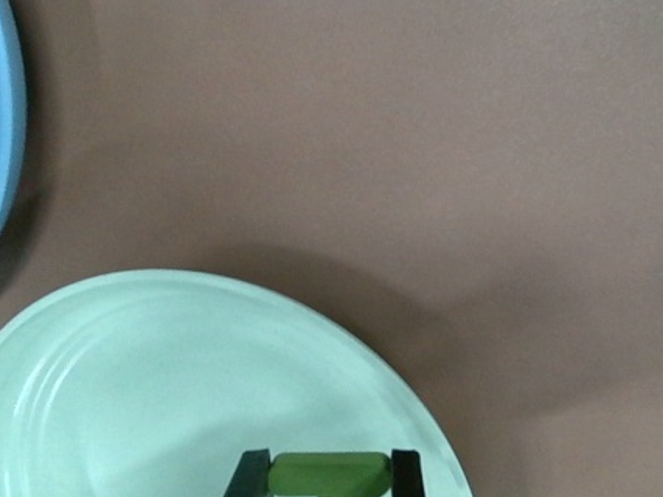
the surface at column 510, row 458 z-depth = 20.4 cm
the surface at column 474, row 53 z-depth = 17.9 cm
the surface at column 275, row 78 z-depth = 19.7 cm
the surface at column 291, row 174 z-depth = 20.2 cm
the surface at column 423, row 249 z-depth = 19.6 cm
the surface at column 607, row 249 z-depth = 18.1 cm
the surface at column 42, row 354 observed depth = 22.6 cm
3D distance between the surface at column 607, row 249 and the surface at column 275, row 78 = 11.8 cm
